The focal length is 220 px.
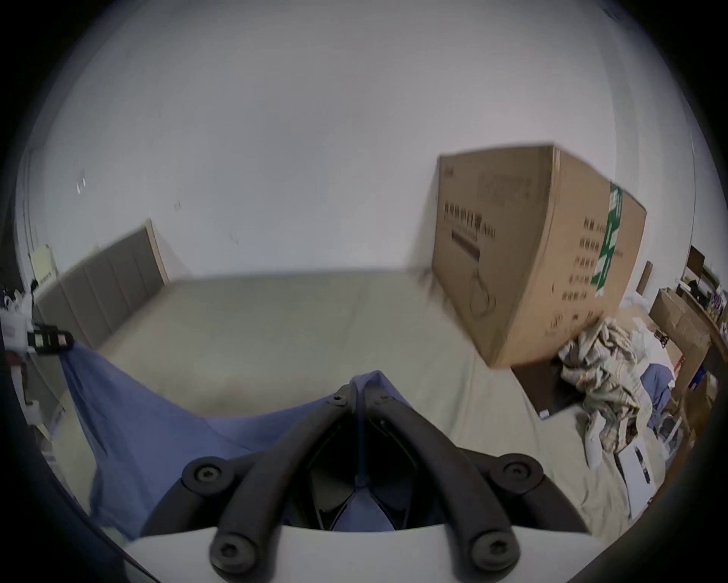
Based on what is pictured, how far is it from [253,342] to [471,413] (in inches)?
22.54

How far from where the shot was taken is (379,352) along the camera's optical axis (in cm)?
52.5

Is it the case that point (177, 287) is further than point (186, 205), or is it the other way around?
point (177, 287)

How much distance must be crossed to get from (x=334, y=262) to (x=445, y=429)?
80.2 centimetres

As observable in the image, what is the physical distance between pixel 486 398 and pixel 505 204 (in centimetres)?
42.6

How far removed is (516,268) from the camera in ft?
1.22

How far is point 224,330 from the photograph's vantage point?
59.1 cm

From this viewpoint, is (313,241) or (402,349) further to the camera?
(313,241)

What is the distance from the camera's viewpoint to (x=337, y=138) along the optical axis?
703mm

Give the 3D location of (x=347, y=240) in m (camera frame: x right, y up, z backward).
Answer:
(-0.075, 0.226, -0.923)

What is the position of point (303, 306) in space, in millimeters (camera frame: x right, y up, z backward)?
(-204, -48, -708)

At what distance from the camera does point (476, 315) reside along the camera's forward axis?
21.55 inches

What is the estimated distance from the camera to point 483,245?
19.74 inches

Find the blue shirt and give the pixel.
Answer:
[159, 430]

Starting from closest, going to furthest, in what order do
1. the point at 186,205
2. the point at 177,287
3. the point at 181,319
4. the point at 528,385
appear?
the point at 528,385 < the point at 181,319 < the point at 186,205 < the point at 177,287

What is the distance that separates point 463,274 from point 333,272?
0.54 metres

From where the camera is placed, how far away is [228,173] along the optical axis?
738mm

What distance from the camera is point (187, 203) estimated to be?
780mm
